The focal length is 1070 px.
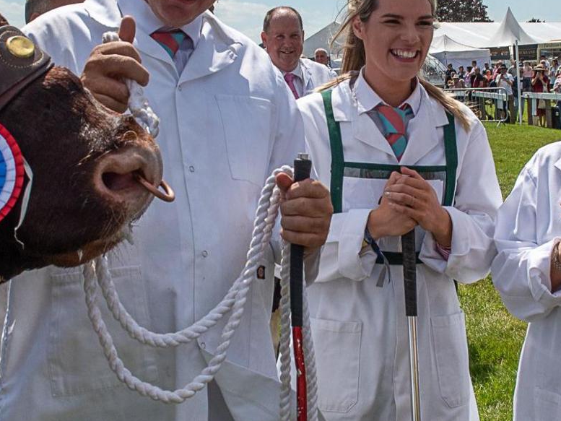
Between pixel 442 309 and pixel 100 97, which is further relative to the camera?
pixel 442 309

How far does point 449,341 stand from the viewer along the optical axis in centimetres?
392

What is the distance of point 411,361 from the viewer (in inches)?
147

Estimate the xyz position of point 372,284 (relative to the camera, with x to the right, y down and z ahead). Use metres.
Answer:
(0.34, 0.28, 3.98)

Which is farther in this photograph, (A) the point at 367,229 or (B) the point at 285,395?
(A) the point at 367,229

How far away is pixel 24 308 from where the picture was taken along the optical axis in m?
2.72

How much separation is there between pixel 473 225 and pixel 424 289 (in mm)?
302

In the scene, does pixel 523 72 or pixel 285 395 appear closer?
pixel 285 395

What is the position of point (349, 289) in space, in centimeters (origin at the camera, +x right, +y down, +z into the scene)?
(26, 30, 397)

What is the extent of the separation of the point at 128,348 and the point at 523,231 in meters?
2.01

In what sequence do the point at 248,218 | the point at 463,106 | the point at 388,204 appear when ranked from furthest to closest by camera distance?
the point at 463,106 > the point at 388,204 > the point at 248,218

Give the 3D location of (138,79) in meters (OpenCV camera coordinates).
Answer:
(-0.32, -0.30, 2.41)

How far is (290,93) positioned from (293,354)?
79 cm

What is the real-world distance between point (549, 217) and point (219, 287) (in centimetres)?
180

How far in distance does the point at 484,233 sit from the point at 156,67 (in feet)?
5.13

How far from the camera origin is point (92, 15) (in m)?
2.94

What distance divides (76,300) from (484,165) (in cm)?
202

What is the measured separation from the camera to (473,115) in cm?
434

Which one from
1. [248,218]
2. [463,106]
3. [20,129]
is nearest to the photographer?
[20,129]

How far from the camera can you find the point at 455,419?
153 inches

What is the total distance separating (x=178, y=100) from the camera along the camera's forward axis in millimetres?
2885

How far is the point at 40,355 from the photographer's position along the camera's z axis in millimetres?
2669

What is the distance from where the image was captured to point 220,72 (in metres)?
2.98
